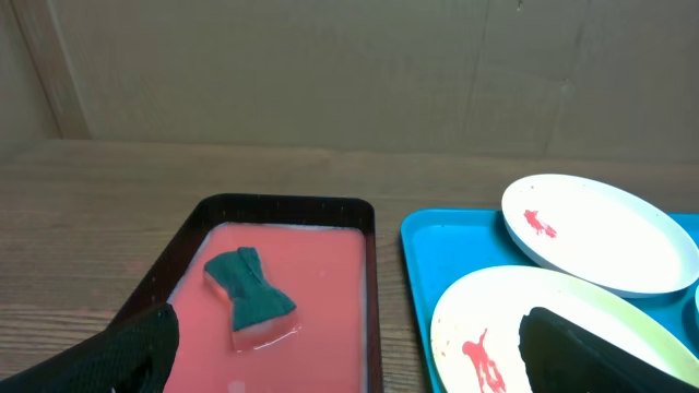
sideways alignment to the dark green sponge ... 3 inches to the left
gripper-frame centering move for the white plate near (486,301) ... 5 inches to the right, 6 inches down
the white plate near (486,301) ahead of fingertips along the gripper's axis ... 6 inches
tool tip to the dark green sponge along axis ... 5 inches
